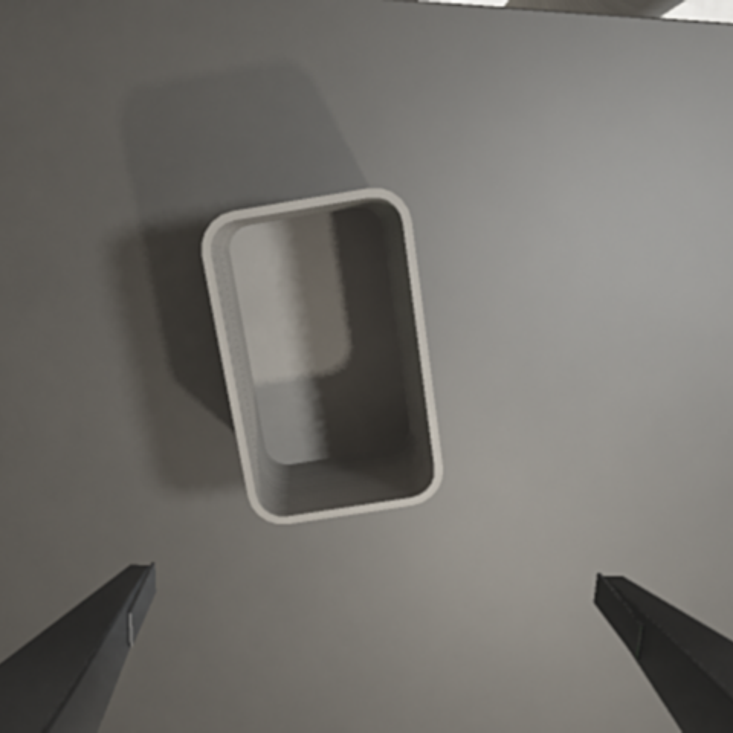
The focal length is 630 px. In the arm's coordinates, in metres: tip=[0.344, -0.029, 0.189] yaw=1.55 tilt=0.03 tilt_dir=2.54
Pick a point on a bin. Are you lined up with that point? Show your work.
Bin: pixel (326, 355)
Where the gripper would land: (325, 345)
Gap right in the image ≈ 0.000 m
Gap up in the image ≈ -0.005 m
Image right, in the arm's axes = (cos(yaw), sin(yaw)) = (cos(1.55), sin(1.55)) = (0.021, 1.000)
Image up, in the arm's axes = (-sin(yaw), cos(yaw)) = (-1.000, 0.021)
Move = gap right × image right + gap up × image up = 0.000 × (0.021, 1.000) + (-0.005) × (-1.000, 0.021) = (0.005, 0.000) m
Target = tip + move = (0.344, -0.029) + (0.005, 0.000) = (0.349, -0.029) m
Distance to move = √(0.005² + 0.000²) = 0.005 m
Lined up (within 0.02 m)? 0.005 < 0.02, so yes
